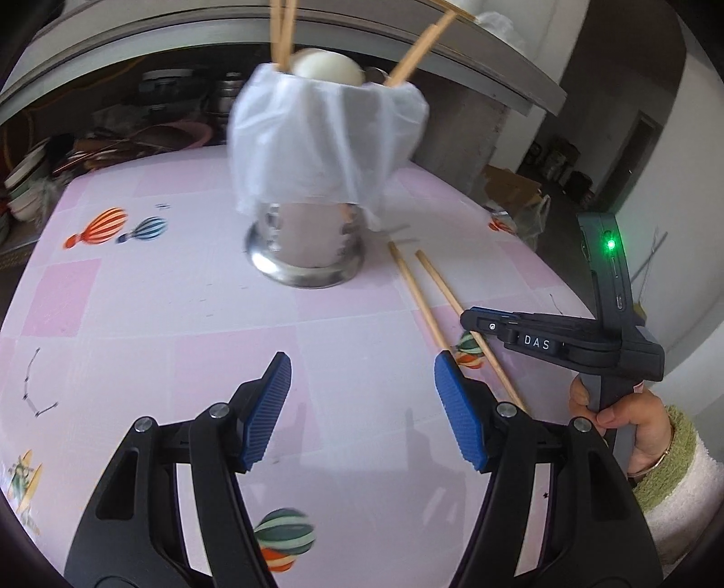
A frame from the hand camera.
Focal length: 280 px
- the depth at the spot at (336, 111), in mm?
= 131
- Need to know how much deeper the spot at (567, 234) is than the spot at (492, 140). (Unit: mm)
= 1531
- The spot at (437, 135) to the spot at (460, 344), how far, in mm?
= 460
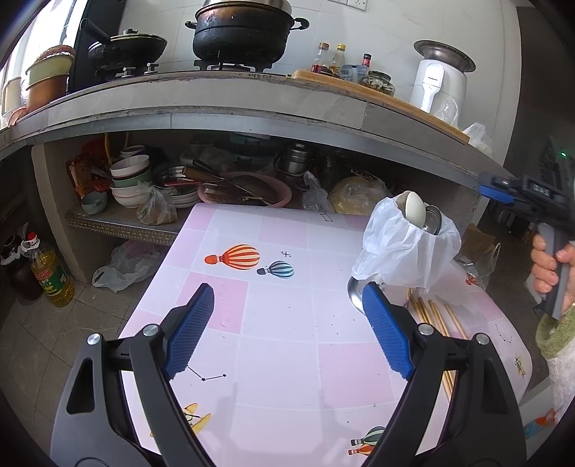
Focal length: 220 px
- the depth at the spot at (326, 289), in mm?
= 348
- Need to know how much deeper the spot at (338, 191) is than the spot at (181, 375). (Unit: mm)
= 470
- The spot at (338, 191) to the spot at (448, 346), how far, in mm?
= 621
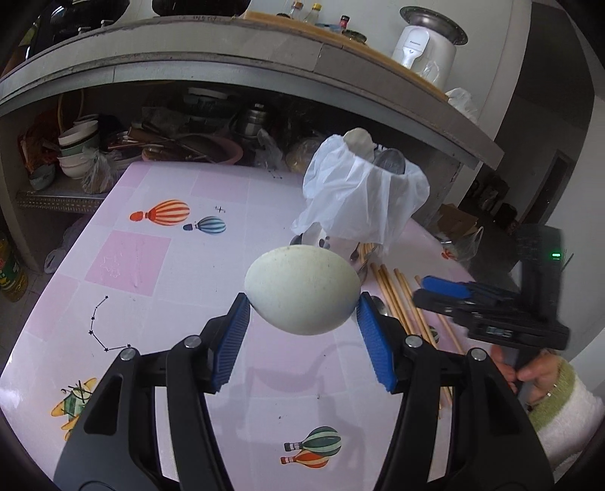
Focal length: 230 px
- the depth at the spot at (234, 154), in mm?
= 589
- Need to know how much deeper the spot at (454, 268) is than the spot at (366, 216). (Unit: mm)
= 213
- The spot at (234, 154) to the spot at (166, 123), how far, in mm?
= 280
